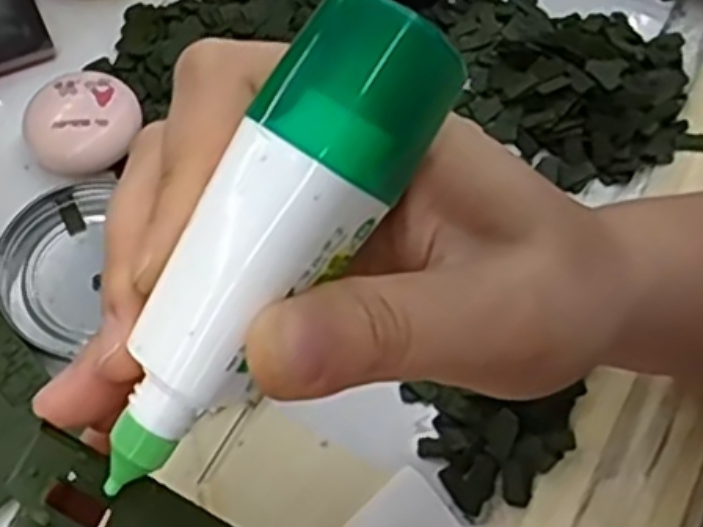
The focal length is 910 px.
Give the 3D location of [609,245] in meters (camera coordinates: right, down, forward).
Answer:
(0.056, -0.004, 0.216)

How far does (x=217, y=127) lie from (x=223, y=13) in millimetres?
269

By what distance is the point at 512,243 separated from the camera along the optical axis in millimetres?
190

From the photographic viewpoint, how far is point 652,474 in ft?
1.087

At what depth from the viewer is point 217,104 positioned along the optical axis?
6.47 inches

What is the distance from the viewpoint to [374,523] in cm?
30.2

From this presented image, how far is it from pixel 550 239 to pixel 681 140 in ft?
0.760

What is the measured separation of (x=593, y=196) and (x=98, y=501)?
0.280m

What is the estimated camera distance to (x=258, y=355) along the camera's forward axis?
0.149 meters

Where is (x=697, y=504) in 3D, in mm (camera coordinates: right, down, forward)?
(116, 82, 336)

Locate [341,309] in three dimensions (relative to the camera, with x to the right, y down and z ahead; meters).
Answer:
(-0.002, 0.008, 0.160)

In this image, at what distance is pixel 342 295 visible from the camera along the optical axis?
162mm

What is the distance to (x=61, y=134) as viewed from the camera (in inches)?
14.10

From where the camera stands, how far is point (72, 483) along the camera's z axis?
0.169 m

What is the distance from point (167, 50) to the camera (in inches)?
15.75

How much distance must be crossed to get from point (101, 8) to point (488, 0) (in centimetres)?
18.3
